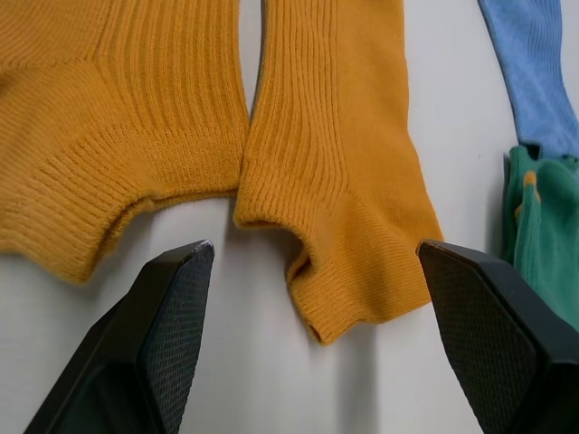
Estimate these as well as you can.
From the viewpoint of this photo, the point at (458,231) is 16.4 cm away.
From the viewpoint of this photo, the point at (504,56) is 22.5 cm away.
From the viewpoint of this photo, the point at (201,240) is 9.7 cm away.
